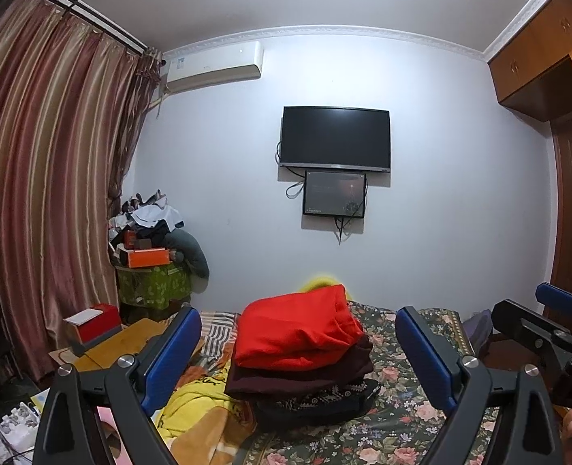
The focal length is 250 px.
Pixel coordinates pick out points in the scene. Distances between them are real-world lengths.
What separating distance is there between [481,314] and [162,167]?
2638mm

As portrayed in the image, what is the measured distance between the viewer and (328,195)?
1525 mm

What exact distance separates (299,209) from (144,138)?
1.494 m

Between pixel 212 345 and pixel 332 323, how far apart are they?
2.458 ft

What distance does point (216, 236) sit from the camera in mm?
1738

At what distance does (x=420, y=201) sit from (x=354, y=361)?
1406mm

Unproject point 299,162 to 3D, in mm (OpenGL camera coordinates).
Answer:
(84, 448, -1545)

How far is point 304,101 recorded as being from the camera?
1572mm

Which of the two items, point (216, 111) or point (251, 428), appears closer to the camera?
point (251, 428)

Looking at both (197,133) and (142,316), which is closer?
(142,316)

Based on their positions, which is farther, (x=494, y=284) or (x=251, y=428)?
(x=494, y=284)

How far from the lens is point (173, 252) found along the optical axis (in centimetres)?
149.3

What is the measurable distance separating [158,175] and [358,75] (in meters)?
1.710

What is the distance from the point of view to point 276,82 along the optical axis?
159.6 cm

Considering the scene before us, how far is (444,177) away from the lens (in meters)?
1.444

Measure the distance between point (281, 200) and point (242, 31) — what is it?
1.502 meters

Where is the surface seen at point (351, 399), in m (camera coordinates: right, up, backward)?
(0.138, -0.358, -0.432)

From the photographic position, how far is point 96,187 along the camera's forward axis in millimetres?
1308

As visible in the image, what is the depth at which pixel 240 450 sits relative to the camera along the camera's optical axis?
362 millimetres

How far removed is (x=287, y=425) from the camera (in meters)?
0.431

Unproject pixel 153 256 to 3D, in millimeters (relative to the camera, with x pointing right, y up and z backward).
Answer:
(-802, -137, -1346)
